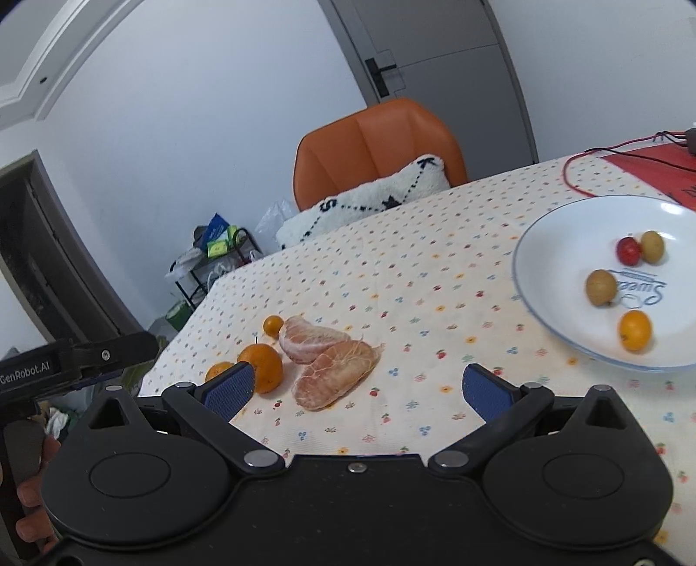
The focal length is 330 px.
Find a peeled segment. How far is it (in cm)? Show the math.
Location: (344, 364)
Edge pixels: (297, 402), (368, 344)
Size in the image = √((368 - 297)² + (402 - 344)²) = 92 px
Physical size ≈ 7.2 cm
Depth = focal length · physical size / size in the image = 330 · 7.2 / 92 = 25.8 cm
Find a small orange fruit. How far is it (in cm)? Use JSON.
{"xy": [266, 362], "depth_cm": 26.3}
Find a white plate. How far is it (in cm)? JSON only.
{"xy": [571, 242], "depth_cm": 23.9}
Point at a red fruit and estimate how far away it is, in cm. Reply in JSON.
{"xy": [627, 248], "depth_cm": 19.5}
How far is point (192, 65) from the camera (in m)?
1.430
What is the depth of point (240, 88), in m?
1.535
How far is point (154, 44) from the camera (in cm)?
131.1
